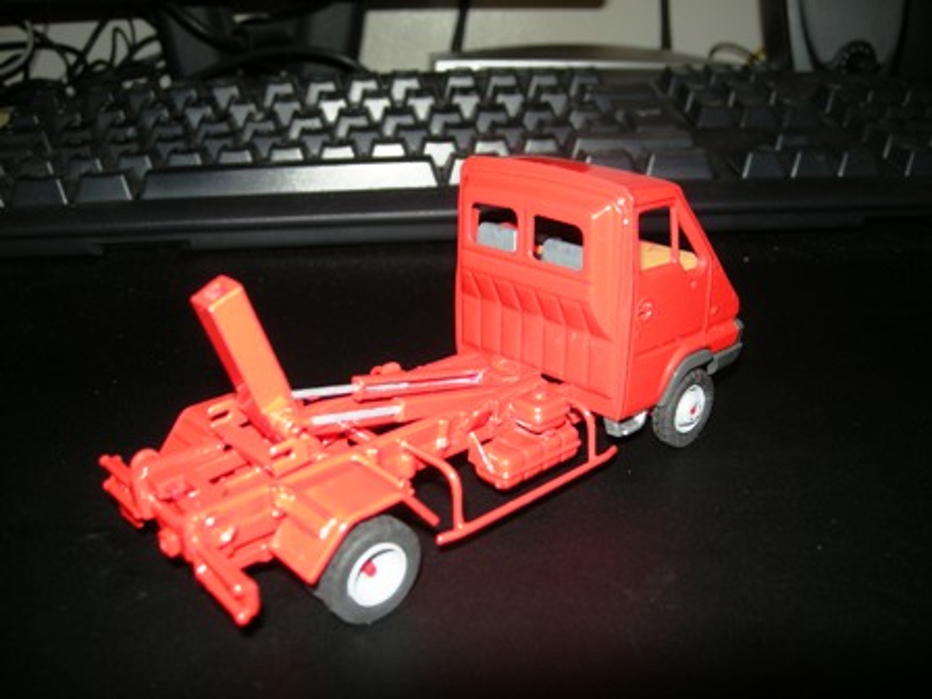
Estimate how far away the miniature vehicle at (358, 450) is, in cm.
16.4
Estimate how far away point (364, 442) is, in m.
0.141
